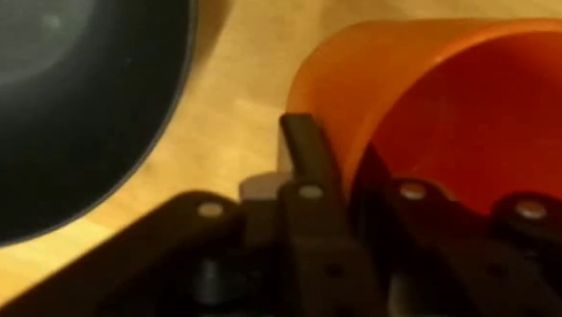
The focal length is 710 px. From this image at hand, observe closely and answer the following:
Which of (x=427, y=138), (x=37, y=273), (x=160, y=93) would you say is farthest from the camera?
(x=37, y=273)

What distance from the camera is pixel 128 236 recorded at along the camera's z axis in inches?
4.42

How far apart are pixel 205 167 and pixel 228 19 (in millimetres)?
63

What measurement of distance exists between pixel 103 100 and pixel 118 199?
2.29 inches

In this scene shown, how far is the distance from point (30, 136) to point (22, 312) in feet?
0.60

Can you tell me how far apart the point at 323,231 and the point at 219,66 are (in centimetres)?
16.5

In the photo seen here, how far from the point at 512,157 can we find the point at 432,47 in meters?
0.09

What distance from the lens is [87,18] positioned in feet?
0.85

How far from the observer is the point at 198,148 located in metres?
0.29

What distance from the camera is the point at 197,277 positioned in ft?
0.38

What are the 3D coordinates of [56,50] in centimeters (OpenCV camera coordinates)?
(-8.7, -4.2, 26.6)

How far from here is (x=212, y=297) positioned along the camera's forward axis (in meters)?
0.12

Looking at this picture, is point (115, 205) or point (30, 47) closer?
point (30, 47)

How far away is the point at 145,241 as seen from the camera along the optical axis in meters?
0.11

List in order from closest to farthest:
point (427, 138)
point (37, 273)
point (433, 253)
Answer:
point (433, 253) → point (427, 138) → point (37, 273)

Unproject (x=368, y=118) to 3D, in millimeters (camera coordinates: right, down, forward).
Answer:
(17, -8, 147)

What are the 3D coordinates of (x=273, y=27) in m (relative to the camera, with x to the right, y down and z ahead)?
(-0.003, -0.050, 0.267)

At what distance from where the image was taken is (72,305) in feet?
0.31

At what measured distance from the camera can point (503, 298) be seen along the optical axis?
0.10m

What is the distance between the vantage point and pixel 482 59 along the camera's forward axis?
0.23 m

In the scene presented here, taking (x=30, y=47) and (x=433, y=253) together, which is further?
(x=30, y=47)

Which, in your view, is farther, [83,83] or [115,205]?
[115,205]

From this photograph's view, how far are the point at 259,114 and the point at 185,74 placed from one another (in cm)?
8.2
